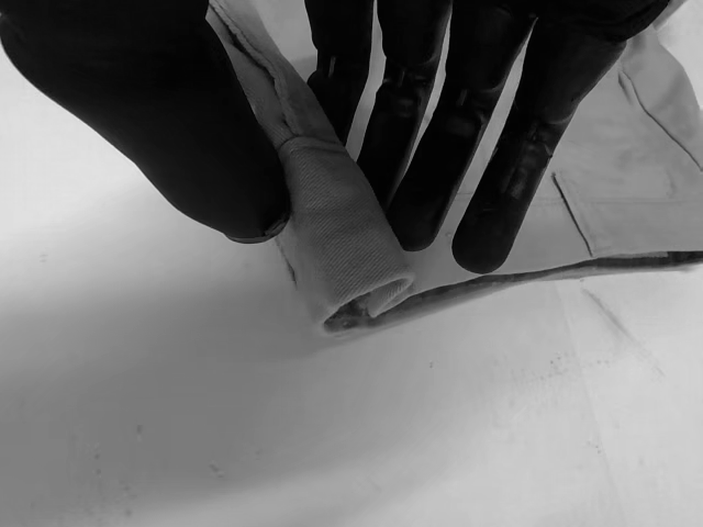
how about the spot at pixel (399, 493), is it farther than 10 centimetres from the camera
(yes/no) Yes.
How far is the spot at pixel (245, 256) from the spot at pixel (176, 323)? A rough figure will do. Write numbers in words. Four centimetres.
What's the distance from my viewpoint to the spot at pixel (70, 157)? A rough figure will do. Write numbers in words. Seventeen centimetres.
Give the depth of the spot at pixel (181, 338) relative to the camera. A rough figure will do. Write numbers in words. Seventeen centimetres.
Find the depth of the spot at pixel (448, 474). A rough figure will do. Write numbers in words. Twenty centimetres.
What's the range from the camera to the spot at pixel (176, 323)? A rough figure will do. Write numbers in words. Seventeen centimetres.
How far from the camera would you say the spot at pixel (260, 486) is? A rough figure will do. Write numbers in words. Seventeen centimetres.
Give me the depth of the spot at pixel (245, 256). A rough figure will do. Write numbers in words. Nineteen centimetres.
